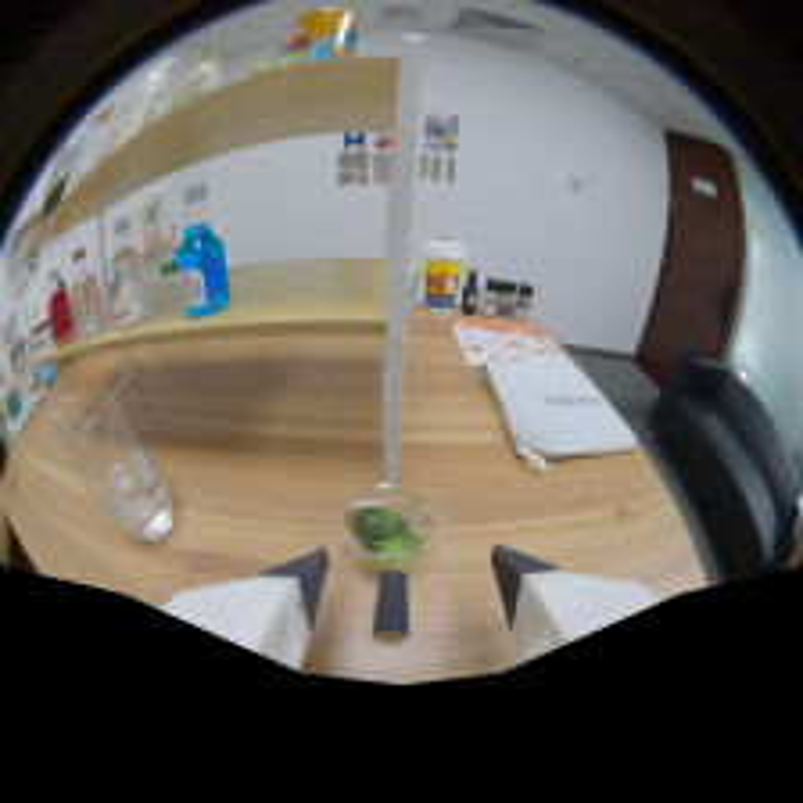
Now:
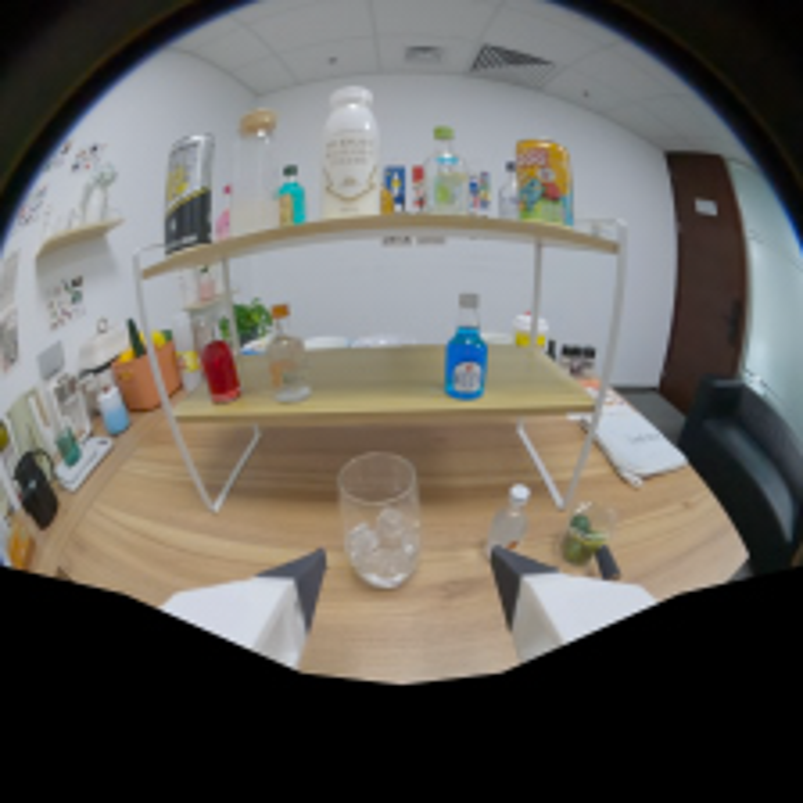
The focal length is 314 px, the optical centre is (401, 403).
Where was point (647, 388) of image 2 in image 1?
[620, 355]
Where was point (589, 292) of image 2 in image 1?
[564, 245]
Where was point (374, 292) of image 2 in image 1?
[327, 231]
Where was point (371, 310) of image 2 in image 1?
[322, 250]
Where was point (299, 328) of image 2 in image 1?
hidden
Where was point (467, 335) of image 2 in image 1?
[190, 234]
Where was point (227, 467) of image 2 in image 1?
[98, 407]
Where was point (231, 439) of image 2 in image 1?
[112, 380]
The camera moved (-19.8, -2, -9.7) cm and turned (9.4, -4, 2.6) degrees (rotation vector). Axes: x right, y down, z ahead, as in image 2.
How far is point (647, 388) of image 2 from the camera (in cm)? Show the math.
Match in image 1: (620, 355)
Lens distortion: too large to triangulate
Estimated depth: about 230.0 cm
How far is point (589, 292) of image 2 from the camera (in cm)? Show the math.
Match in image 1: (564, 245)
Lens distortion: too large to triangulate
Estimated depth: about 195.2 cm
